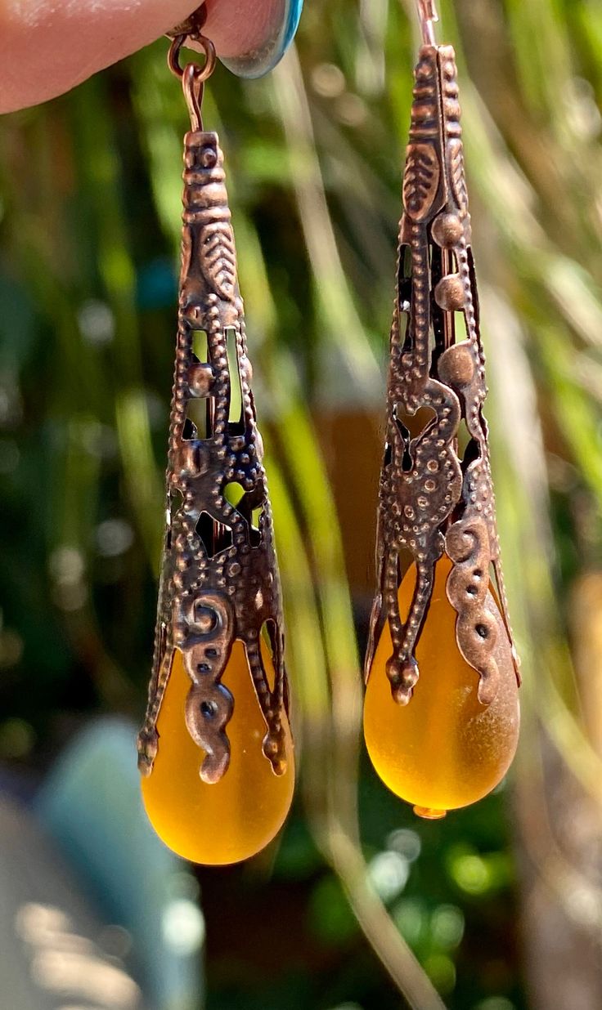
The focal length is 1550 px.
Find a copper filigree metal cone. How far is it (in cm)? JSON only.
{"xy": [436, 413], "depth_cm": 9.8}
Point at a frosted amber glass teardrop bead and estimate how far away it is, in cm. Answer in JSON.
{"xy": [441, 713], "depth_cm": 9.8}
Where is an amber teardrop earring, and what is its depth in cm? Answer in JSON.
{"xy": [212, 553], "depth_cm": 10.0}
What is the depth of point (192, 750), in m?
0.099
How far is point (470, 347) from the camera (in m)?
0.098
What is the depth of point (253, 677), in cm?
9.9
